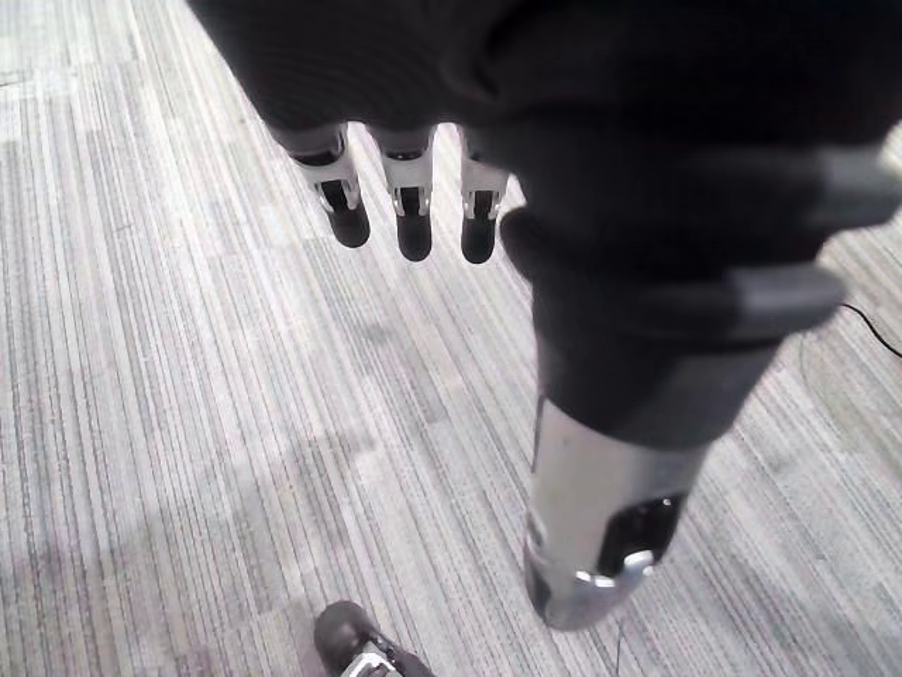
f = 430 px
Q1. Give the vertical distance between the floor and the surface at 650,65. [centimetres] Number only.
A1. 52.8

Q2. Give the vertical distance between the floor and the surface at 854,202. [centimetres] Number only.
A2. 52.1

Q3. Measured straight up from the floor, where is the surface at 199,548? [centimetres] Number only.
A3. 0.0

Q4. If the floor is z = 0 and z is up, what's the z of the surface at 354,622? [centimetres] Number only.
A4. 1.9

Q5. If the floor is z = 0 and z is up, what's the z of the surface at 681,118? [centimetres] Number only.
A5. 52.4

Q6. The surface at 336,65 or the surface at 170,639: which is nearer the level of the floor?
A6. surface at 170,639

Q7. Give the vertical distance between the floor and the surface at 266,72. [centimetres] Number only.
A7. 50.3

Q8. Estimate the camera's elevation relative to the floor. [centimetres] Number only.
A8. 55.2

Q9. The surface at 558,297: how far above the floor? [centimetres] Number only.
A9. 49.6

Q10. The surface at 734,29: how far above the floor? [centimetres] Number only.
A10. 53.3

